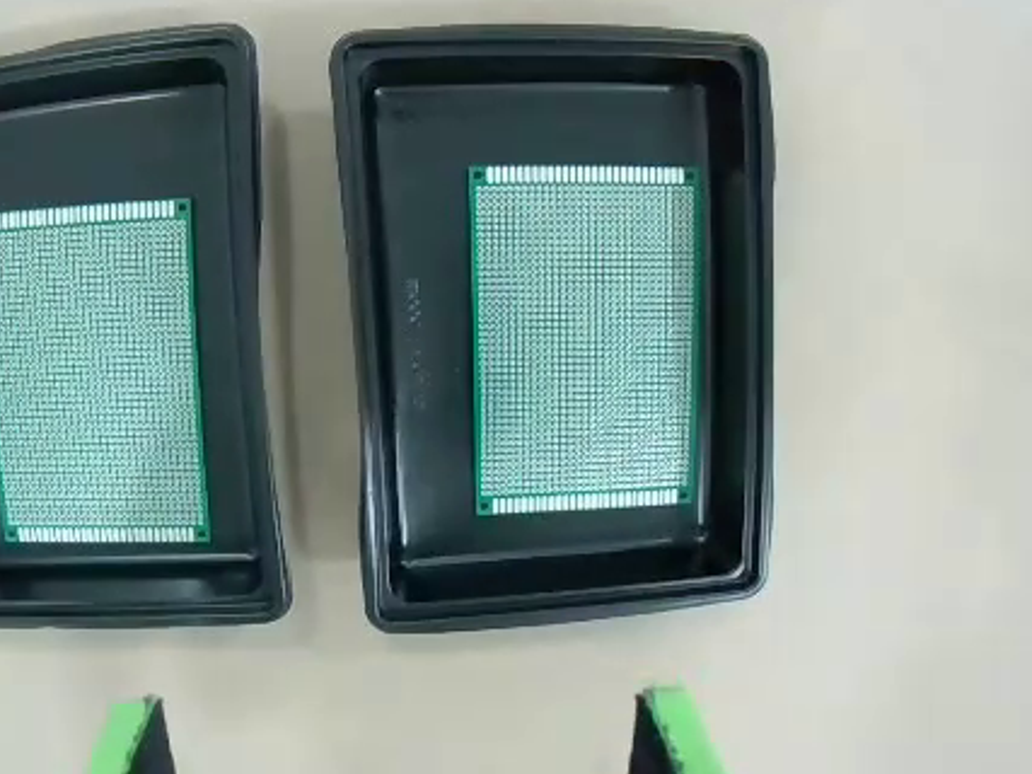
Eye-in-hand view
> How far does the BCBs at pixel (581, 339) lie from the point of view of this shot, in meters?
The BCBs at pixel (581, 339) sits about 0.294 m away.
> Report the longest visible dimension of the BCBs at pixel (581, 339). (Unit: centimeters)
I'd guess 12.0 cm.
